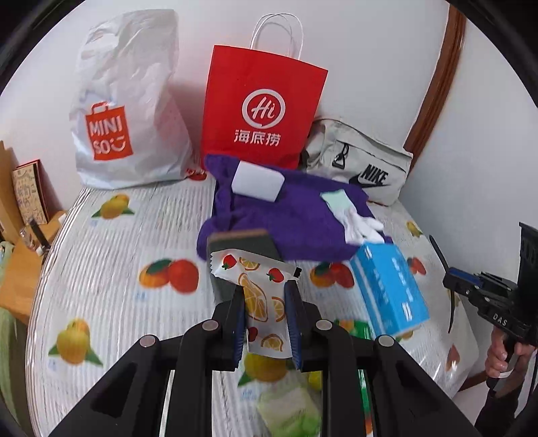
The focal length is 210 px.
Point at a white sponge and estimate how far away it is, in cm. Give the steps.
Location: (257, 181)
Endpoints: (253, 197), (262, 166)
Size in the image = sqrt((262 - 253)**2 + (197 - 166)**2) = 32 px
Actual size ~ 5.6 cm
Depth = focal length * actual size / size in the image = 210 * 5.6 / 32 = 36.8 cm
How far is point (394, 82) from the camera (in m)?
0.427
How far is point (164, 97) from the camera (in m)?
0.243
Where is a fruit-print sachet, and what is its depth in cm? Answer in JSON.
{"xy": [259, 295], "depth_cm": 11.3}
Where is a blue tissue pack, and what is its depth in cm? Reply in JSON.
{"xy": [386, 289], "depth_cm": 25.2}
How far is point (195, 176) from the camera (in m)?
0.409
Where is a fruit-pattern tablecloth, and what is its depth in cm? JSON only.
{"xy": [111, 269], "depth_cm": 22.8}
